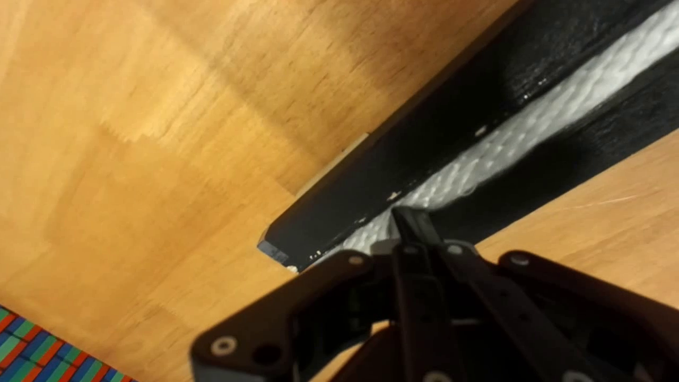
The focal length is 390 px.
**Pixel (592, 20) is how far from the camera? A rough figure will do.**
12 centimeters

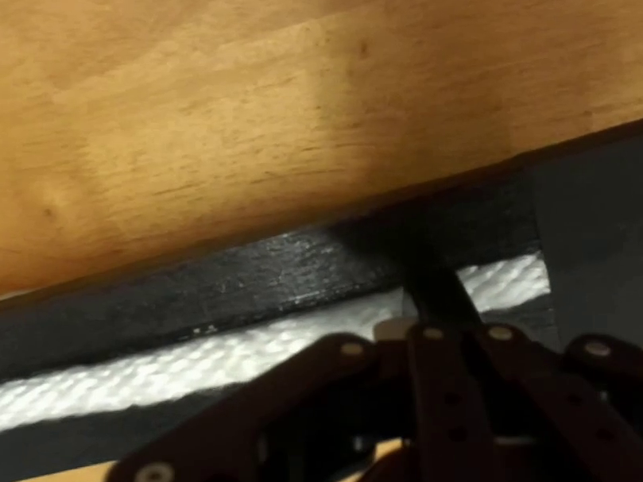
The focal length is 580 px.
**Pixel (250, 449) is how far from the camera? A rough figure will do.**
9 centimeters

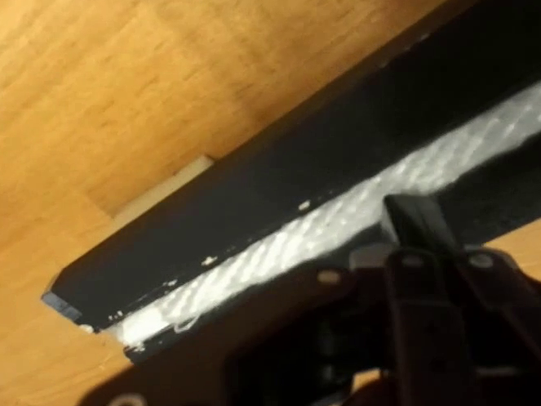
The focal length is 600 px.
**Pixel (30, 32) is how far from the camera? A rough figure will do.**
23 centimeters

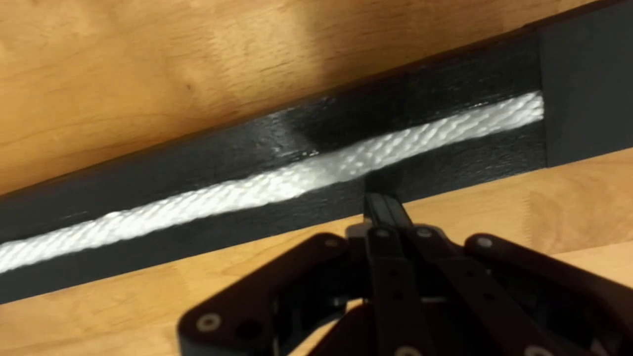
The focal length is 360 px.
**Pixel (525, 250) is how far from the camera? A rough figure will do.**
12 centimeters

